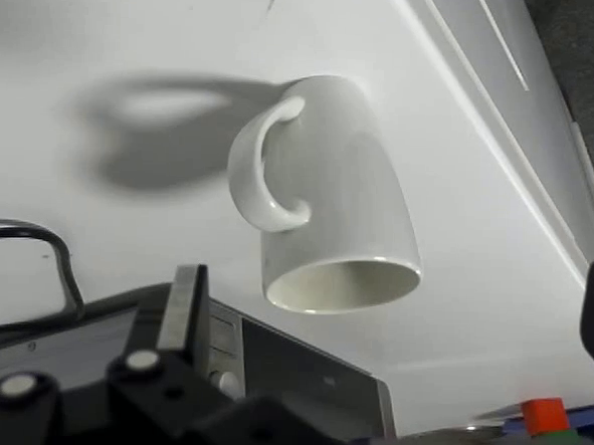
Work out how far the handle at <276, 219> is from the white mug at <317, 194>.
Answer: About 1.1 in
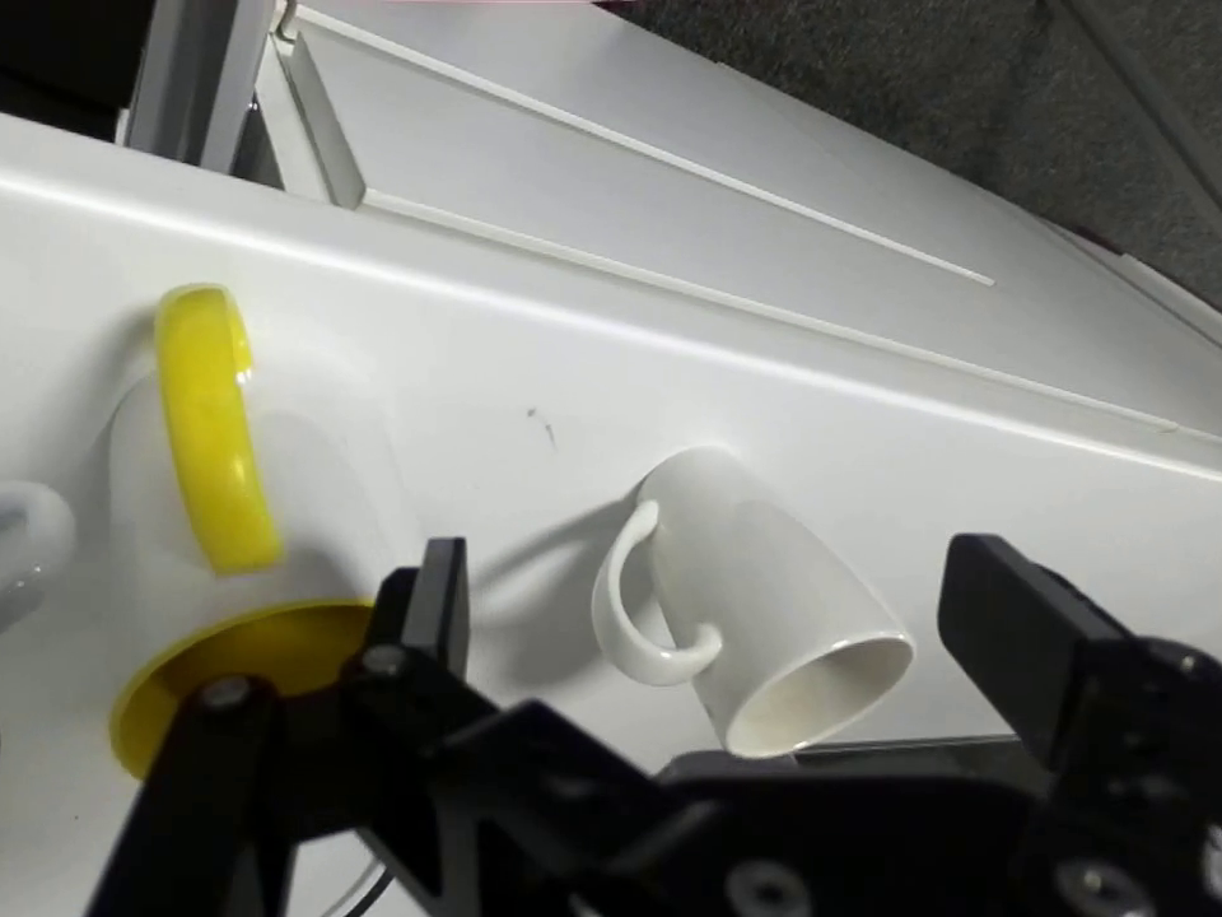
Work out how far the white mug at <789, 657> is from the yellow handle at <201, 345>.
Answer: About 7.5 in
